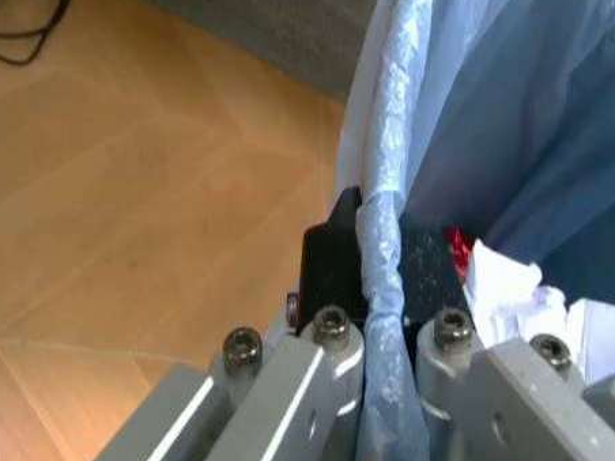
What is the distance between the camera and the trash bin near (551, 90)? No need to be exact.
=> 19 cm, roughly.
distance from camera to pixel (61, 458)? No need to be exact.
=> 70 cm from the camera.
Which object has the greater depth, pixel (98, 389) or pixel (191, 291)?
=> Pixel (191, 291) is farther.
